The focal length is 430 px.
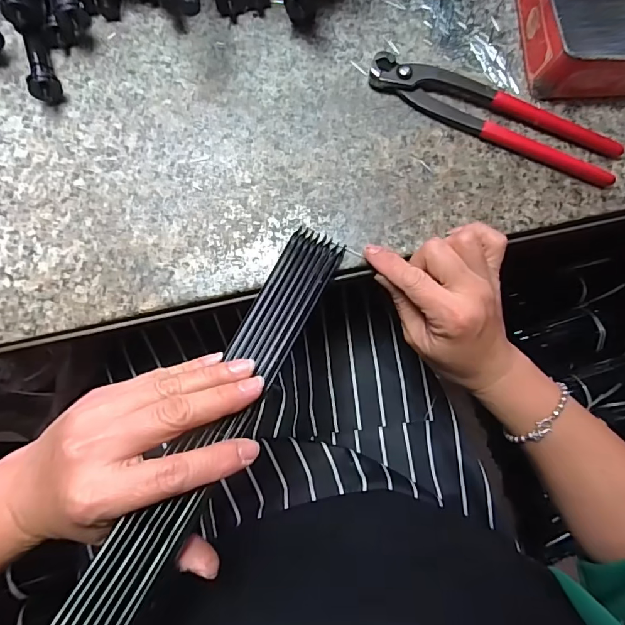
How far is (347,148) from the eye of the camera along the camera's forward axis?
31.3 cm

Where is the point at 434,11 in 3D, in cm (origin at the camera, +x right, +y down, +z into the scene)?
(9.6, -23.5, 32.1)

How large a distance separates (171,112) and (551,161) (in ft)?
0.926

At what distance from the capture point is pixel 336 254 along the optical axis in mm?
303

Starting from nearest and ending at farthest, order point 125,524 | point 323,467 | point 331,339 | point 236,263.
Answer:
point 125,524 < point 236,263 < point 323,467 < point 331,339

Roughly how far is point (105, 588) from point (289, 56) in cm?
34.0

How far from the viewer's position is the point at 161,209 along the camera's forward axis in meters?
0.307

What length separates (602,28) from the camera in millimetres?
295

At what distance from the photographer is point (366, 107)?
1.036 feet

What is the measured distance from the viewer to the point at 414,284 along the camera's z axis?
0.279 meters

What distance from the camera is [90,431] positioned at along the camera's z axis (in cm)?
22.3

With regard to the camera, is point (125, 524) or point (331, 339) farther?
point (331, 339)

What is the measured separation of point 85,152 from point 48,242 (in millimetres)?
67

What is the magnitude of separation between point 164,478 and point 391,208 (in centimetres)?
22.1

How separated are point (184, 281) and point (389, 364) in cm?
22.9

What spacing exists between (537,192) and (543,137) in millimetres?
45

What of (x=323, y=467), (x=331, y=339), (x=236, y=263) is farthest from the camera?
(x=331, y=339)

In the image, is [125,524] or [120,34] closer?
[125,524]

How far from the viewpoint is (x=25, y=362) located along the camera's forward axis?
681 mm

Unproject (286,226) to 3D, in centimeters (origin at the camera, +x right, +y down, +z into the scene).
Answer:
(-1.8, -6.2, 30.7)

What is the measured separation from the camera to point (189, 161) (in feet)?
1.017

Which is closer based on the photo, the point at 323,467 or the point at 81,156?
the point at 81,156

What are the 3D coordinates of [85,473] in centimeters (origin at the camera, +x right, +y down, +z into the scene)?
(-10.5, 7.4, 21.4)
